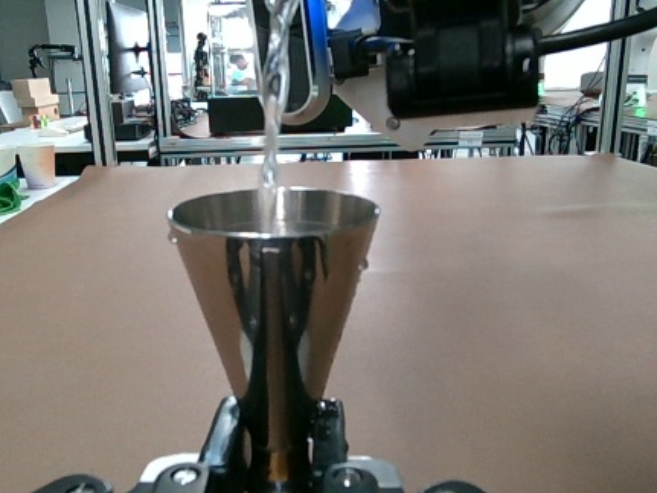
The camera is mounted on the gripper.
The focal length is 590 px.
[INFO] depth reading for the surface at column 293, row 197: 0.153 metres
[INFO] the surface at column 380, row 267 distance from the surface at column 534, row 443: 0.323 metres
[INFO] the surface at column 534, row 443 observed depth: 0.348 metres
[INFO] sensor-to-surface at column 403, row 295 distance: 0.572 metres
